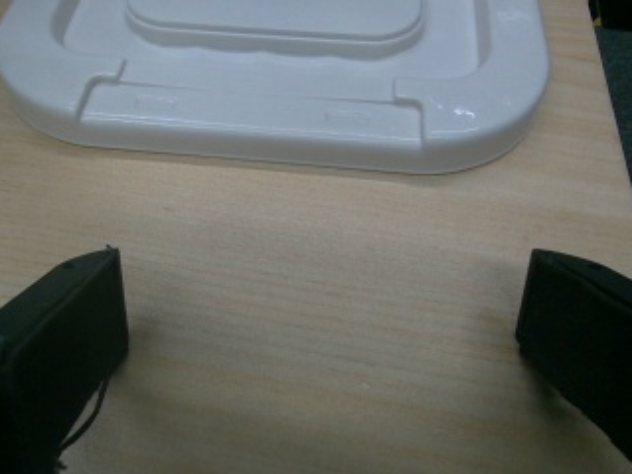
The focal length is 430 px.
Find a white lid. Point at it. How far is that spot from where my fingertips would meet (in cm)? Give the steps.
Where the fingertips would meet: at (315, 261), depth ≈ 11.2 cm
White lid: at (279, 89), depth ≈ 12.7 cm
Ahead = object depth - fingertip depth = 12.7 - 11.2 = 1.5 cm
Right of the fingertips ≈ -1.0 cm
Down from the fingertips ≈ -5.0 cm
Straight-line distance = √(ahead² + right² + down²) = √(1.5² + (-1.0)² + (-5.0)²) = 5.3 cm
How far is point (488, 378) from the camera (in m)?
0.10
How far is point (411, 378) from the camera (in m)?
0.10
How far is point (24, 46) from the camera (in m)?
0.13
